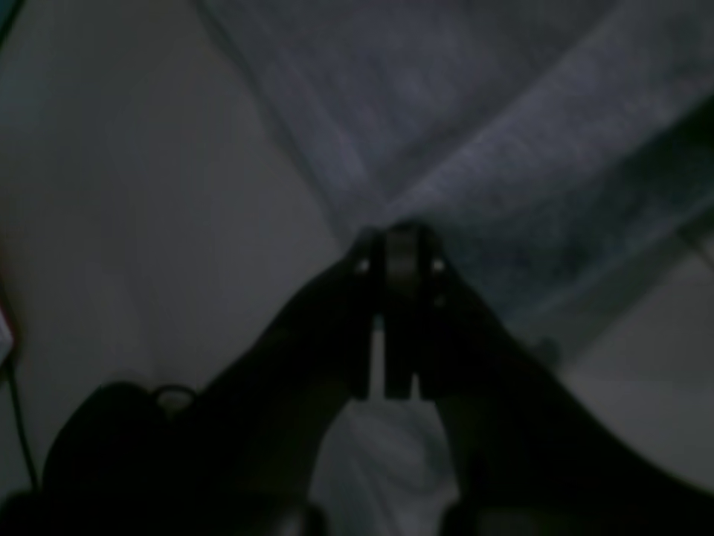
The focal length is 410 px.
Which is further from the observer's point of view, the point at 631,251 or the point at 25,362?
the point at 25,362

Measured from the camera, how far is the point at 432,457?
0.510ft

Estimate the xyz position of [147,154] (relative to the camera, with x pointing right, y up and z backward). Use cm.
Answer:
(-12.3, 6.7, -25.3)

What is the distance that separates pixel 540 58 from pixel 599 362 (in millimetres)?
106

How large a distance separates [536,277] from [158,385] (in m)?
0.221

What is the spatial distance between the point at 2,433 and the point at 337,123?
15.81 inches

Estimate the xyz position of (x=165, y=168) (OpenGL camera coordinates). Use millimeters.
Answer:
(-109, 57, -244)

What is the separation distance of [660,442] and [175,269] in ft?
0.784

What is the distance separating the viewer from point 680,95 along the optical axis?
0.110 m

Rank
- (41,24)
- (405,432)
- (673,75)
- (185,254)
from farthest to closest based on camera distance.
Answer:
(41,24), (185,254), (405,432), (673,75)

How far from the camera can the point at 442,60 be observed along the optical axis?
0.156 metres

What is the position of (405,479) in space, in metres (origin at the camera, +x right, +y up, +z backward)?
(0.020, -0.086, -0.161)

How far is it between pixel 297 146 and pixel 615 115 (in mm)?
131

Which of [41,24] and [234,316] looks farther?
[41,24]

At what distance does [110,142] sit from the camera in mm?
275

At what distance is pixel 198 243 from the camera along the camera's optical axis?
0.757 feet

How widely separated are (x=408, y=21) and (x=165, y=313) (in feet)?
0.658

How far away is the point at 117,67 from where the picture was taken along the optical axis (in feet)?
0.886

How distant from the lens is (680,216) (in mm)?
113

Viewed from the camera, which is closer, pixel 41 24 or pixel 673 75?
pixel 673 75

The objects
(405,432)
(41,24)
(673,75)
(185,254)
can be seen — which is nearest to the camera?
(673,75)

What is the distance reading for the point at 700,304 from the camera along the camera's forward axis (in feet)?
0.365

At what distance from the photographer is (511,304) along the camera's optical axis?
0.134 metres
